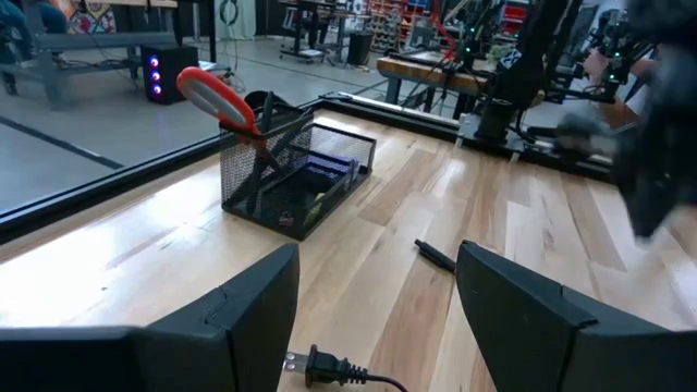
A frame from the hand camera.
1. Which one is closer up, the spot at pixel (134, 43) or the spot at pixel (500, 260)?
The spot at pixel (500, 260), by the look of it.
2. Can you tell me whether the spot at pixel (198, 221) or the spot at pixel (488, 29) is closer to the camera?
The spot at pixel (198, 221) is closer.
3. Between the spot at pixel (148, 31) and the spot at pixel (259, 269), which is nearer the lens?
The spot at pixel (259, 269), it seems.
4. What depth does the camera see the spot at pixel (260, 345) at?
Roughly 70 mm from the viewpoint.
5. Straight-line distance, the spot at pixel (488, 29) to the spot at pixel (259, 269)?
My estimate is 1848 mm.
